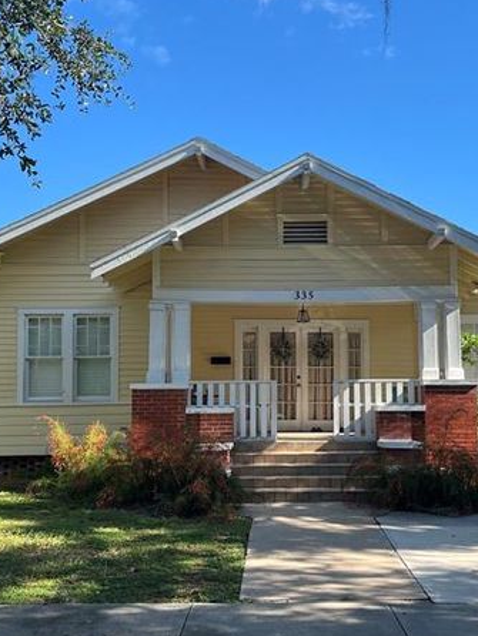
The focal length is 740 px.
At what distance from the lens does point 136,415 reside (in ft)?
38.8

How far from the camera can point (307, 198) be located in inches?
510

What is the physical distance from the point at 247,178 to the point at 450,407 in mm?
6357

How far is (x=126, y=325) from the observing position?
15.1 m

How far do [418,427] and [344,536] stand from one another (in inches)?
151

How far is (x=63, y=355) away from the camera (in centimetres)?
1508

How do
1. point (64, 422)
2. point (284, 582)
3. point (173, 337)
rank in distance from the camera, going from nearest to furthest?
point (284, 582) → point (173, 337) → point (64, 422)

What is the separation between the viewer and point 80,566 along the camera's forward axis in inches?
276

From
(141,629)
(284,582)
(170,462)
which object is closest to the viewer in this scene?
(141,629)

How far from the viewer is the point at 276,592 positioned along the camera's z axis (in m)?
6.11

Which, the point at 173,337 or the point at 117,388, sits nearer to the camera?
the point at 173,337

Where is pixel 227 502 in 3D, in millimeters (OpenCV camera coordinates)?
(-153, 2516, 10073)

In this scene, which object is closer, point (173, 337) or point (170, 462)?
point (170, 462)

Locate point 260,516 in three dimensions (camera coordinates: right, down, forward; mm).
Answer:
(283, 2620, 9699)

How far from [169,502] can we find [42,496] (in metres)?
2.83

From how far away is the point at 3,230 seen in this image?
14649 mm

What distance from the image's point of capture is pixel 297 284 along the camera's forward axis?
12.7 metres

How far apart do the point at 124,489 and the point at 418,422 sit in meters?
4.71

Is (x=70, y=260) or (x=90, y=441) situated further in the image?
(x=70, y=260)

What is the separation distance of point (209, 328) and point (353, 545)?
7.90 metres

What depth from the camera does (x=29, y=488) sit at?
40.9ft

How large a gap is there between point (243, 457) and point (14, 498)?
3.62m

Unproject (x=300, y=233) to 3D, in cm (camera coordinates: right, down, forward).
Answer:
(107, -147, 1289)
